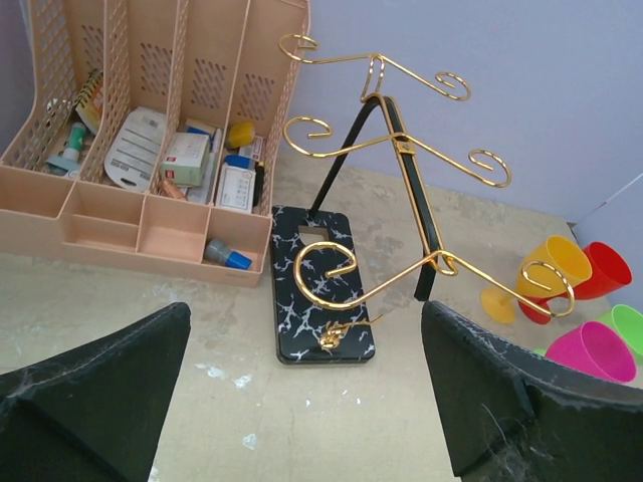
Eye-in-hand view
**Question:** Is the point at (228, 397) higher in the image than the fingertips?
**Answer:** Nope

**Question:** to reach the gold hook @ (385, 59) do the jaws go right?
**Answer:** Yep

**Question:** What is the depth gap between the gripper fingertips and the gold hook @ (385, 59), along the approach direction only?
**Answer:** 410 millimeters

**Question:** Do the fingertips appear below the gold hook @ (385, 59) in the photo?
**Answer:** Yep

